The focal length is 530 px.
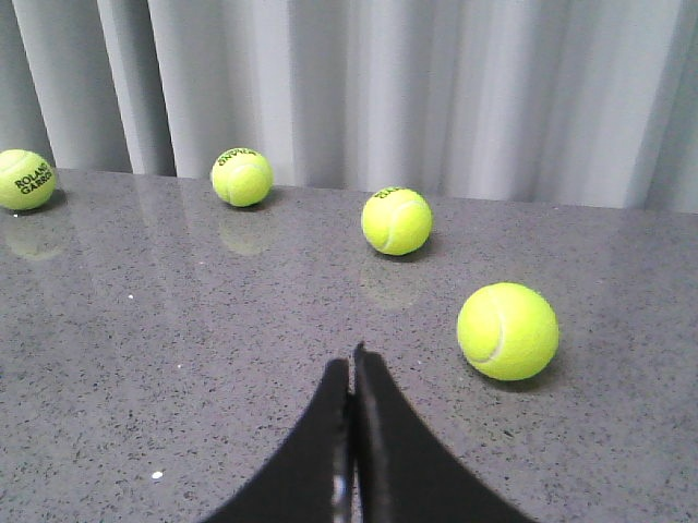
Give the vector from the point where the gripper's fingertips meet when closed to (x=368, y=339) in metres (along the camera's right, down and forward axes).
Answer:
(0.011, 0.037, 0.296)

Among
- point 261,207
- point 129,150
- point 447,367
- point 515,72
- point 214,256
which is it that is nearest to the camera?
point 447,367

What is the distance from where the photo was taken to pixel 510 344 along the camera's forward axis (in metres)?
0.342

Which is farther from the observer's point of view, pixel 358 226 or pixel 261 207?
pixel 261 207

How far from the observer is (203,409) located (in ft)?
1.151

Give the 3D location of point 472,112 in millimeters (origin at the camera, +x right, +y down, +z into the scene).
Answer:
(137, -157, 613)

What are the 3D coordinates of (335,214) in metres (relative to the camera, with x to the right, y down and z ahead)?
(-0.021, -0.042, 0.615)

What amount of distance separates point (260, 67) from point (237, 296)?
30.1cm

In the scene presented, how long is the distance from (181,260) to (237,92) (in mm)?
250

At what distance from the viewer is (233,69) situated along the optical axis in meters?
0.648

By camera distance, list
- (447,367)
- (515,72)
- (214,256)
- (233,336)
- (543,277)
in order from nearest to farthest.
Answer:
(447,367) → (233,336) → (543,277) → (214,256) → (515,72)

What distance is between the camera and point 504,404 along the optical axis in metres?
0.353

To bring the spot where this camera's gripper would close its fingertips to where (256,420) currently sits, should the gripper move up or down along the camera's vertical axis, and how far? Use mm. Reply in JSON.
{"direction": "down", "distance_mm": 77}

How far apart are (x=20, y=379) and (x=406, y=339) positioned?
277mm

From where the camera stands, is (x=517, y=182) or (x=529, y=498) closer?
(x=529, y=498)

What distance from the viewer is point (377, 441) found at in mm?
81

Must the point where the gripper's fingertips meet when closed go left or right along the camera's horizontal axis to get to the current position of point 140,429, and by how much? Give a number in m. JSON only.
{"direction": "left", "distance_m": 0.134}

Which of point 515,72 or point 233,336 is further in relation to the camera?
point 515,72

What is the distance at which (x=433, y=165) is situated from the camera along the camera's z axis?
657 mm

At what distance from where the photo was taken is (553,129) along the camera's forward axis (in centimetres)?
61.4

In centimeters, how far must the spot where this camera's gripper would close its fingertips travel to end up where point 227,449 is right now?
23.6

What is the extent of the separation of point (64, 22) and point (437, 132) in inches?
18.35

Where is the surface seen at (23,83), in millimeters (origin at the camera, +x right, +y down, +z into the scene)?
(-432, -219, 706)

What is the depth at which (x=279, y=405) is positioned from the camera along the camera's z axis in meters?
0.353

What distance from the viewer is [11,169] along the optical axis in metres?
0.577

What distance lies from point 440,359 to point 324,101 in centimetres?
37.3

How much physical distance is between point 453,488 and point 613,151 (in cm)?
61.9
